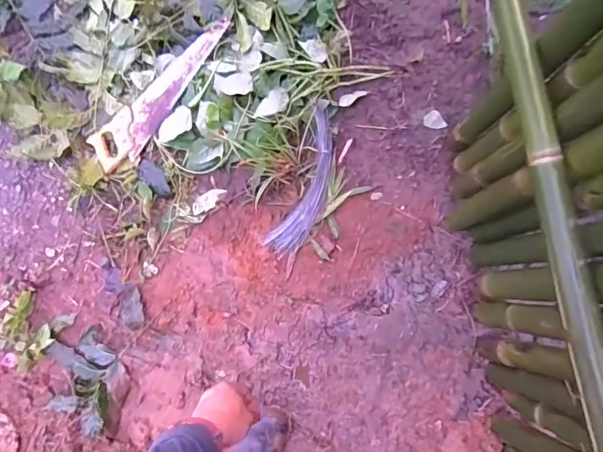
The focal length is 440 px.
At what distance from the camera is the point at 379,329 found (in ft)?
3.296

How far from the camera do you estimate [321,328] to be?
1.028m

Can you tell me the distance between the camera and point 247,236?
1.094 m

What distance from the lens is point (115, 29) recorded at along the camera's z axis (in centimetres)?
114.9

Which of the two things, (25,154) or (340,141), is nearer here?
(340,141)

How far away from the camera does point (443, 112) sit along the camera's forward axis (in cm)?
100.2

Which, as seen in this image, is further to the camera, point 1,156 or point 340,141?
point 1,156

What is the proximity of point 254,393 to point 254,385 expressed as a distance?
0.018m

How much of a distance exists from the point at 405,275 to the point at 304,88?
1.597 feet

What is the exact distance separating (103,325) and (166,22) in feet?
2.513

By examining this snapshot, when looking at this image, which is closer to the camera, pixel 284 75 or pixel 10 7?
pixel 284 75

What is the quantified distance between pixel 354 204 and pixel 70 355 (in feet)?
2.599

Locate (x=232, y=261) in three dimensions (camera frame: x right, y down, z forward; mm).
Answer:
(-170, 88, 1088)

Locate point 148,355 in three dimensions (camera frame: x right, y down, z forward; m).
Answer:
(-0.374, 0.316, 1.077)

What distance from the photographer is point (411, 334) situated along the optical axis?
988mm

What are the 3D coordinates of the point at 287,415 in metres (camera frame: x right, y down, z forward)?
(-0.032, 0.428, 0.998)

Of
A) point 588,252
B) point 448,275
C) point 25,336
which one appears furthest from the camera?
point 25,336

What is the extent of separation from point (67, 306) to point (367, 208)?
0.811m

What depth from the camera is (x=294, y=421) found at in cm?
101.3

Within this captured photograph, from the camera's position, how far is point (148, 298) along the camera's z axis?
3.613ft

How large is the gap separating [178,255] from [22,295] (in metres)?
0.392

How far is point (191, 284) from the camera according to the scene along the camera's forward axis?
1.087 m

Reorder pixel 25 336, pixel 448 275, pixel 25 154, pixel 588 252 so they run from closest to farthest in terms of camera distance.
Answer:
pixel 588 252 → pixel 448 275 → pixel 25 336 → pixel 25 154
